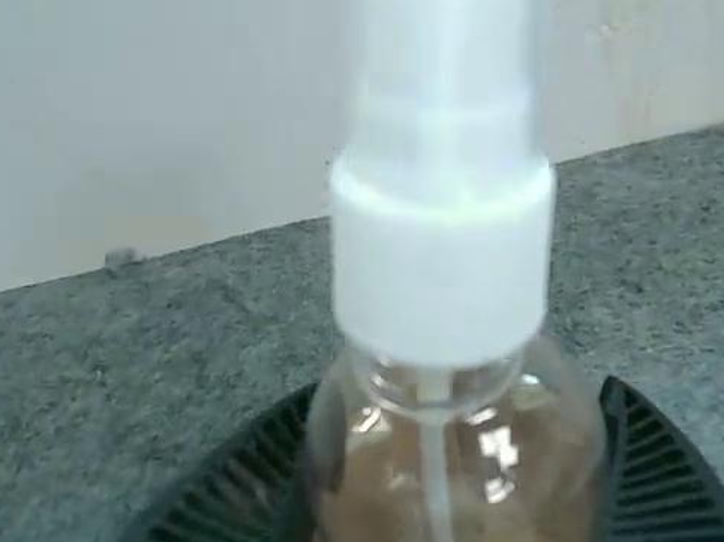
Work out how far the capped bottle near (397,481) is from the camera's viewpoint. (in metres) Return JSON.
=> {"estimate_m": 0.100}
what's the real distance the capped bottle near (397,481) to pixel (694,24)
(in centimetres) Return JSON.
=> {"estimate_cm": 21.9}
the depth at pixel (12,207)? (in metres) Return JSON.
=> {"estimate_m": 0.249}
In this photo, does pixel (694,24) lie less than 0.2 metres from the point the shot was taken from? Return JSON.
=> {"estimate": false}
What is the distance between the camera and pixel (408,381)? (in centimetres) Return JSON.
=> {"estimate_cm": 9.9}
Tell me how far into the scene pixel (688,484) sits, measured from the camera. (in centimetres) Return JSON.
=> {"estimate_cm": 9.1}
